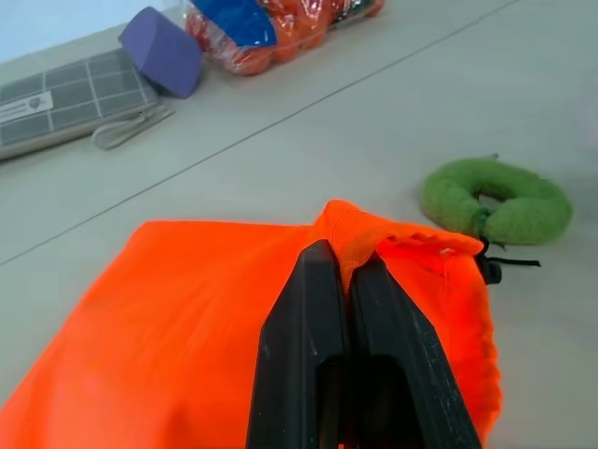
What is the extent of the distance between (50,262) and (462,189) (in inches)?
9.81

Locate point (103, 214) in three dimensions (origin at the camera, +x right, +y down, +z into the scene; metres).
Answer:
(-0.133, -0.007, 0.249)

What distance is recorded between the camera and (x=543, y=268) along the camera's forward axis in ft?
0.59

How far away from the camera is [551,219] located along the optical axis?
187 mm

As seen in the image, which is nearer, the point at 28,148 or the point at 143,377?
the point at 143,377

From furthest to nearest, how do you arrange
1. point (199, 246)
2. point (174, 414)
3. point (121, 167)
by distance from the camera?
point (121, 167), point (199, 246), point (174, 414)

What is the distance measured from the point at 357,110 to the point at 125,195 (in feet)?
0.63

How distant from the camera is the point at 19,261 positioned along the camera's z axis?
22.5 centimetres

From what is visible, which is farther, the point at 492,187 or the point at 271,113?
the point at 271,113

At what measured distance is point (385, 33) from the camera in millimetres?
402

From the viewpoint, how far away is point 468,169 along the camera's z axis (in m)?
0.22

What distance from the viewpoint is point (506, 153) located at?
24.6cm

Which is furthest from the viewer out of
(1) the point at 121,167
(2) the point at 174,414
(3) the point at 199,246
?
(1) the point at 121,167

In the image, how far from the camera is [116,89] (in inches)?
13.04

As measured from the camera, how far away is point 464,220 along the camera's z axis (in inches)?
7.78

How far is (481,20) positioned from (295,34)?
213 millimetres

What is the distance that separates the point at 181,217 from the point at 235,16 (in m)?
0.21

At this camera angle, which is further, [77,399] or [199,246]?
[199,246]

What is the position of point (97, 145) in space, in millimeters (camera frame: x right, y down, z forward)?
(-167, -65, 302)

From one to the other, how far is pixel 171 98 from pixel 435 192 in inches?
10.34

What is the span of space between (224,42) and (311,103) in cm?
10.1

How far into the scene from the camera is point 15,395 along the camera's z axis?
0.15 metres

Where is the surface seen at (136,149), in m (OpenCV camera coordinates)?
(-0.133, -0.061, 0.300)
